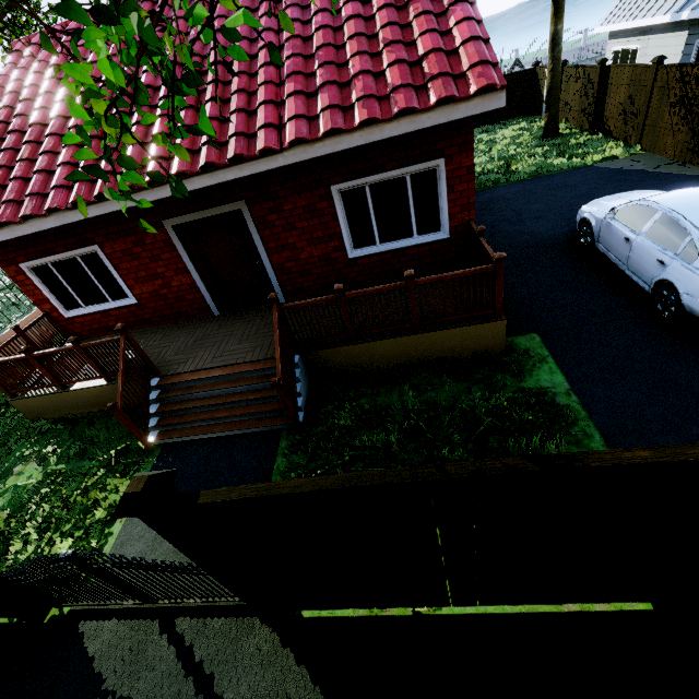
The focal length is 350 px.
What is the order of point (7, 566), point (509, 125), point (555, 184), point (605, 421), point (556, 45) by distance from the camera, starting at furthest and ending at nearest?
point (509, 125) → point (556, 45) → point (555, 184) → point (7, 566) → point (605, 421)

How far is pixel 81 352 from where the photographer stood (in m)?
6.48

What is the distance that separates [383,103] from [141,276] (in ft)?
19.6

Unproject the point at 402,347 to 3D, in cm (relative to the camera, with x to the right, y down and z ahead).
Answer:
(91, -3, 603)

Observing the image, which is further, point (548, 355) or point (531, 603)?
point (548, 355)

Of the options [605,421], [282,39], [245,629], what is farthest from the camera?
[282,39]

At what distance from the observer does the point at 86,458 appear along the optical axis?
644 cm

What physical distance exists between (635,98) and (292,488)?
16765mm

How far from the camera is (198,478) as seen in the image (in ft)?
18.2

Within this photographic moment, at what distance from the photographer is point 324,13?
6.20m

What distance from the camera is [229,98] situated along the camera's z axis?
20.0 ft

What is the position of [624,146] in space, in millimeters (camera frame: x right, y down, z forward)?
(9394, -6929, 11953)

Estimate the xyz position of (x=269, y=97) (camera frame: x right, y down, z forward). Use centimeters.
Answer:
(-132, -412, 573)

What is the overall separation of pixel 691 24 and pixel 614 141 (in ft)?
12.1

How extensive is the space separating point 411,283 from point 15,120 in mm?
9084

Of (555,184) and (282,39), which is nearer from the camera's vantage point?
(282,39)

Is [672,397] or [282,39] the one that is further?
[282,39]

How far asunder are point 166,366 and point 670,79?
52.1 ft

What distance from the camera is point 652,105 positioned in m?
11.1

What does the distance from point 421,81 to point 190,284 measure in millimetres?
5807

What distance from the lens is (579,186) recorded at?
10797 millimetres

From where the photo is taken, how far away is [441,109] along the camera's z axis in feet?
16.5

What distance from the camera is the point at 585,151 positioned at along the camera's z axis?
504 inches
